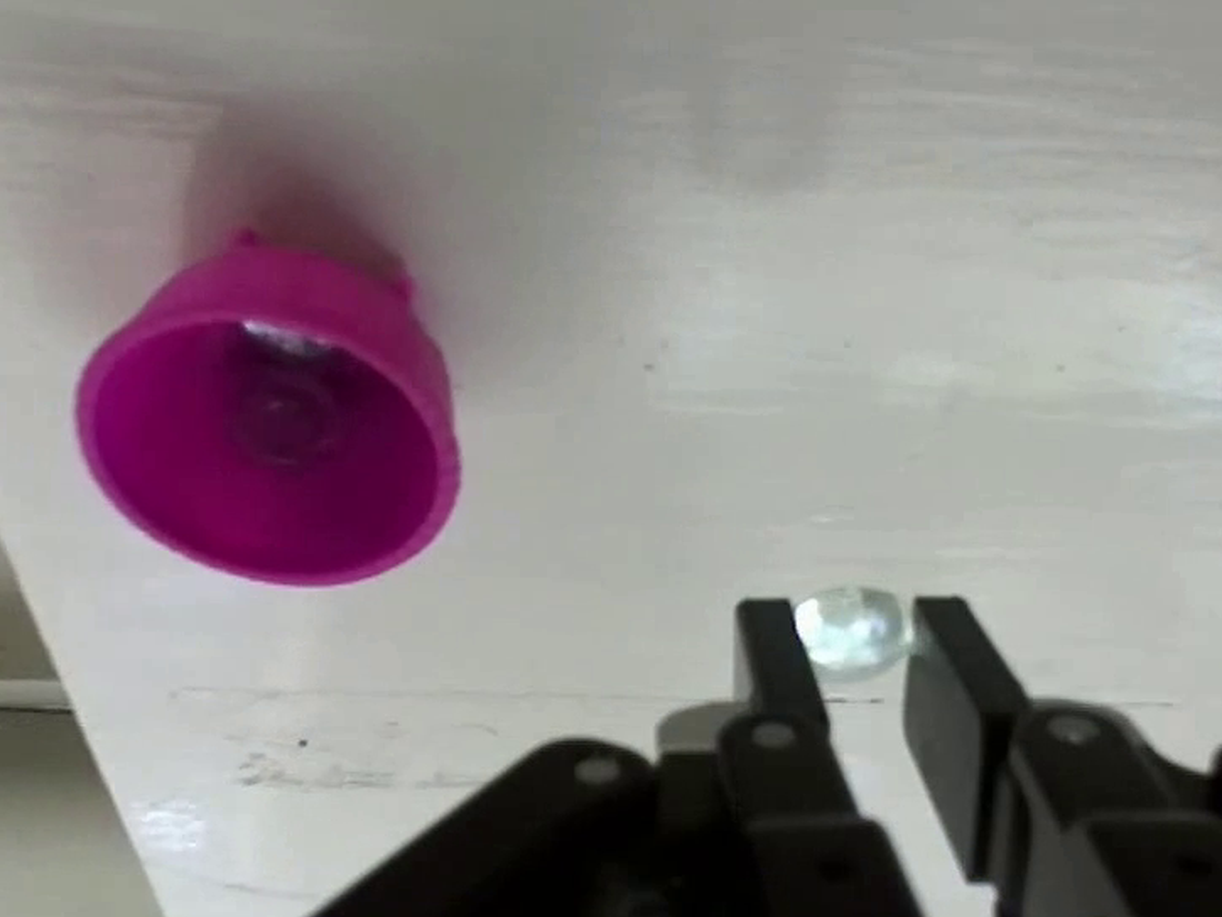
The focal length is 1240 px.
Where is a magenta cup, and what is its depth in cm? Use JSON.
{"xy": [274, 500], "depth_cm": 22.4}
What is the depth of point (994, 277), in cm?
21.5
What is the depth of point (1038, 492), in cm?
25.2
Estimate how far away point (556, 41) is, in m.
0.185
